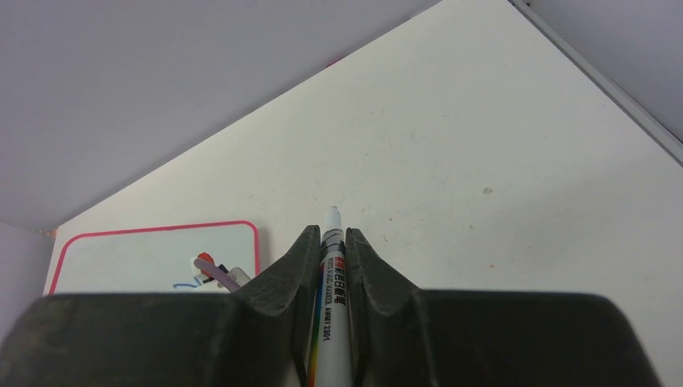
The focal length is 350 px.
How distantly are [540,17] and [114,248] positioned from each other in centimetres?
74.8

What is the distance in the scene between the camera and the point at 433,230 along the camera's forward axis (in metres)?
0.452

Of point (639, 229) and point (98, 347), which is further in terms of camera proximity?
point (639, 229)

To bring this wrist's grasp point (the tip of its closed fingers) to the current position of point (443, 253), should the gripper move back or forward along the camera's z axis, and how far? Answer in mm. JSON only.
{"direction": "forward", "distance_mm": 284}

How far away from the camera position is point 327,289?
103 millimetres

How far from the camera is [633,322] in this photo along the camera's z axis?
32.7 centimetres

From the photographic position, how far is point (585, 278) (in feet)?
1.176

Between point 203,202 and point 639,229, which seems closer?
point 639,229

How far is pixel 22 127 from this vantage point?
2.091 ft

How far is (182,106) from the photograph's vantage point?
0.689 m

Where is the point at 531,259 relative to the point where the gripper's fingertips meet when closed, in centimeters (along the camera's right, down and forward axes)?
(21.9, 5.6, 23.9)

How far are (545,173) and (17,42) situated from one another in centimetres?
77.4

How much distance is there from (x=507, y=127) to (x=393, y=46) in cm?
27.5

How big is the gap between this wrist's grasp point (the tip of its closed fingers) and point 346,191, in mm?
390

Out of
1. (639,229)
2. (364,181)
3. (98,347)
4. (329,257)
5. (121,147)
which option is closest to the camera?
(98,347)

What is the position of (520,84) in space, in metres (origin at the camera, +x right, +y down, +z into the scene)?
(0.257, -0.154, 0.491)

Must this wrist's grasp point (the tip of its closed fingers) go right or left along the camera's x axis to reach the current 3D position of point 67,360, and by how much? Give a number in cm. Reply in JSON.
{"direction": "left", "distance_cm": 2.0}

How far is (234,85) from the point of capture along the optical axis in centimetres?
67.8

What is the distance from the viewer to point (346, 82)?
2.119 ft

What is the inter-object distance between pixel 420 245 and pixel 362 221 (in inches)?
3.61

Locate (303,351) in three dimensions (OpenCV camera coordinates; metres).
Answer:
(-0.008, 0.035, 0.077)

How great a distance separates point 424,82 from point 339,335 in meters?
0.545

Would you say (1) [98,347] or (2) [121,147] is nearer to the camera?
(1) [98,347]

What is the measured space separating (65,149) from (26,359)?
33.80 inches

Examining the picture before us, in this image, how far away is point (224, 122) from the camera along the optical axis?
2.442ft

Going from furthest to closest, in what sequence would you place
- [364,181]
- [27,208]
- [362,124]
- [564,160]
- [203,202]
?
[27,208]
[203,202]
[362,124]
[364,181]
[564,160]

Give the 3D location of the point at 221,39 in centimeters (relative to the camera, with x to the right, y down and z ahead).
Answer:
(-20.3, -26.5, 59.9)
